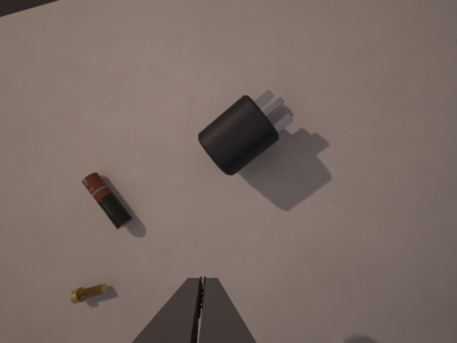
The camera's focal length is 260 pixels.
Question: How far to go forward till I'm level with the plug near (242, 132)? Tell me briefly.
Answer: Roughly 73 millimeters ahead of the tips.

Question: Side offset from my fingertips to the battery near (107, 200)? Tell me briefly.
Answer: Should be 86 millimeters to the left.

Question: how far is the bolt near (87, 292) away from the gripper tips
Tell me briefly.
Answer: I estimate 160 millimeters.

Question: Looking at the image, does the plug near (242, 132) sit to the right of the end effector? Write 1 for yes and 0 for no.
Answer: 1

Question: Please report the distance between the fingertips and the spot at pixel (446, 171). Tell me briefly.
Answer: About 184 millimeters.

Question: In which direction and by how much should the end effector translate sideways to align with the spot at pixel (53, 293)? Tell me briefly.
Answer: Best guess: 151 millimeters to the left.

